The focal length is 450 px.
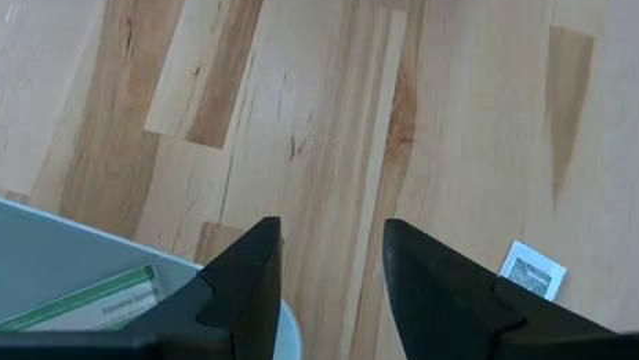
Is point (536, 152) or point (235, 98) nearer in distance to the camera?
point (235, 98)

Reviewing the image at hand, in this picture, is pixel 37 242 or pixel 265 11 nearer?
pixel 37 242

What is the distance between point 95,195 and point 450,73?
0.212 m

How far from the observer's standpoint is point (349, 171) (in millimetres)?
249

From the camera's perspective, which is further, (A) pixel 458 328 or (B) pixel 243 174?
(B) pixel 243 174

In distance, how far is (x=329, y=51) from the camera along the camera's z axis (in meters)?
0.262

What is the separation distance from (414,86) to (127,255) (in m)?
0.184

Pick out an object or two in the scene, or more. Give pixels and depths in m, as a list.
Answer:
- square sachet [530, 275]: 0.252 m
- green-white strip [73, 304]: 0.209 m

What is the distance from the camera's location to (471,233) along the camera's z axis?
253 millimetres

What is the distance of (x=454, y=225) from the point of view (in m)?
0.252

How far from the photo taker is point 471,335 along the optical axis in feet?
0.223

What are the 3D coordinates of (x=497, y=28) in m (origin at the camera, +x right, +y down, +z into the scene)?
(0.112, -0.096, 0.283)

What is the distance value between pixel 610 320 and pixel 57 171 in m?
0.309

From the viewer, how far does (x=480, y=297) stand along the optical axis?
70 millimetres

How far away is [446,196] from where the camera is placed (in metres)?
0.255

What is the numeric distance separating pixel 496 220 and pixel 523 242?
0.020m

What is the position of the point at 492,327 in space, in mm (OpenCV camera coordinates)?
(23, 20, 63)

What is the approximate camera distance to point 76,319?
0.207 m
